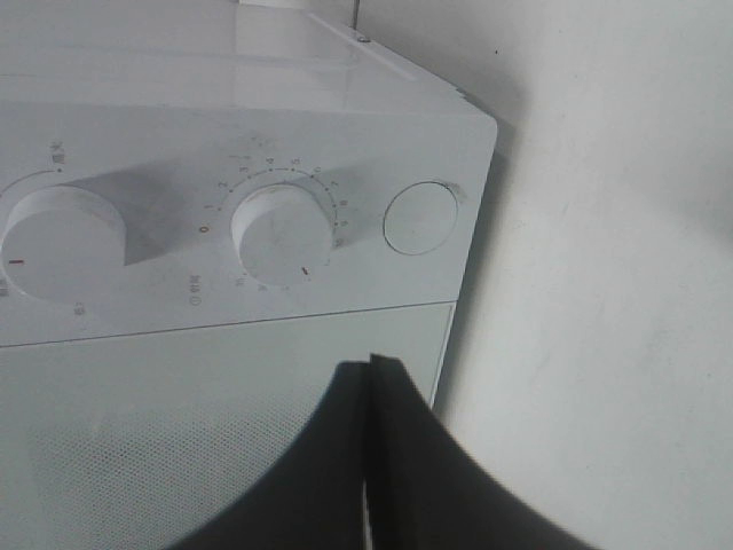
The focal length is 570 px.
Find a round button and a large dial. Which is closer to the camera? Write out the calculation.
Round button: pixel (420, 217), depth: about 25.0 cm
Large dial: pixel (281, 226), depth: about 21.1 cm
Comparison: 21.1 < 25.0
Closer to the camera: large dial
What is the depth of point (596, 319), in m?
0.22
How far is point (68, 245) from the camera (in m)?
0.19
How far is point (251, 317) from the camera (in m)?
0.25
